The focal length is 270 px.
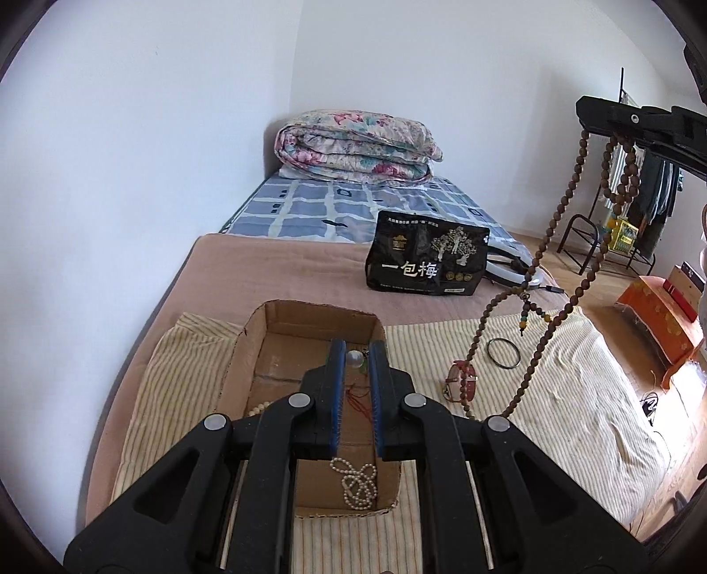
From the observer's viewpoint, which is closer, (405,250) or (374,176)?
(405,250)

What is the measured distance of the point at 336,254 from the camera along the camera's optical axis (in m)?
0.601

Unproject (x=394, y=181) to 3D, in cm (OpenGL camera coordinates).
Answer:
(17.9, 44.3, -117.5)

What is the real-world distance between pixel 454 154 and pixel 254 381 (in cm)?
172.4

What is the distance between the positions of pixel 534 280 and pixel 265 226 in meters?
0.721

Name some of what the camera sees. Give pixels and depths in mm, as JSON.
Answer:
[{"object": "pearl", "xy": [354, 358], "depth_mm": 125}, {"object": "cardboard box", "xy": [248, 353], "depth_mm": 312}]

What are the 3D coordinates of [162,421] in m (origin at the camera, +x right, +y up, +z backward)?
(-0.233, -0.174, -0.234)

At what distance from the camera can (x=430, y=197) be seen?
1160 mm

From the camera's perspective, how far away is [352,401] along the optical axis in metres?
0.313

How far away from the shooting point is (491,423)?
6.5 cm

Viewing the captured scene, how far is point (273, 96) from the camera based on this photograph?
0.977m

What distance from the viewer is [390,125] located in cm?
102.0

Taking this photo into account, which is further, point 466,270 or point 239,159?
point 239,159

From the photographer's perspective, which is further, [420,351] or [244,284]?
[244,284]

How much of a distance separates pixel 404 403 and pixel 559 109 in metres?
2.298

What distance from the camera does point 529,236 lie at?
189.5 centimetres

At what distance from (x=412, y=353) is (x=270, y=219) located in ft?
1.879

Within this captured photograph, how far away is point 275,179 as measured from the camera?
1.097 meters
